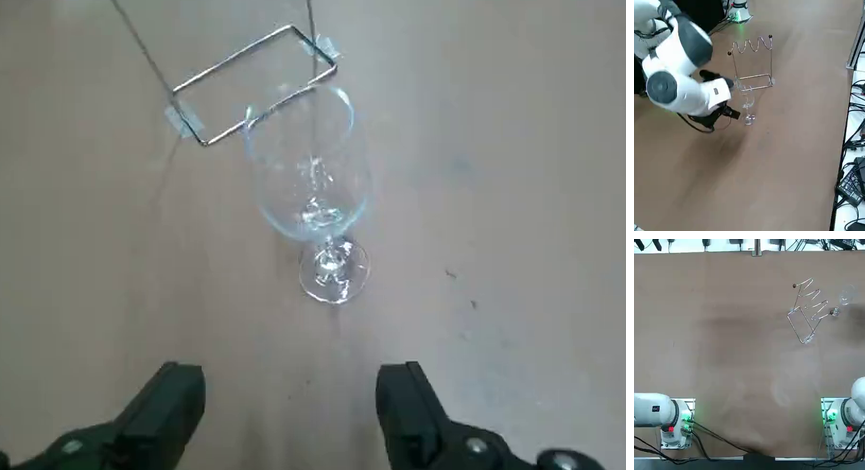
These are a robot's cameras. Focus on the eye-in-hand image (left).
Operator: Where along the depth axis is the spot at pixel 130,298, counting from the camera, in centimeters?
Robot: The spot at pixel 130,298 sits about 41.1 cm away.
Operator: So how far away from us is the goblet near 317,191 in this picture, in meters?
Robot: Approximately 0.440 m.
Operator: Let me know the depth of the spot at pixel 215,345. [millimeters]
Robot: Around 375 mm.
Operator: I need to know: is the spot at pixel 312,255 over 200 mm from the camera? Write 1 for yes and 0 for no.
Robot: 1
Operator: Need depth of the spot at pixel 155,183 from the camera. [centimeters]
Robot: Looks like 47.9 cm.
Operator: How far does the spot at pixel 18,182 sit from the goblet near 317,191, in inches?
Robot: Around 14.9 in.
